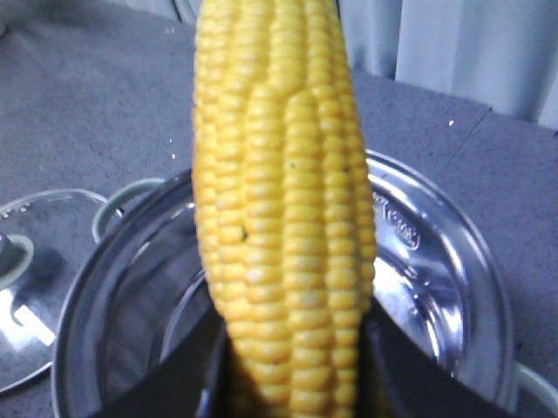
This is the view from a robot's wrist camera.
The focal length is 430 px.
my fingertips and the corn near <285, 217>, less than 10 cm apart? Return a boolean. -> True
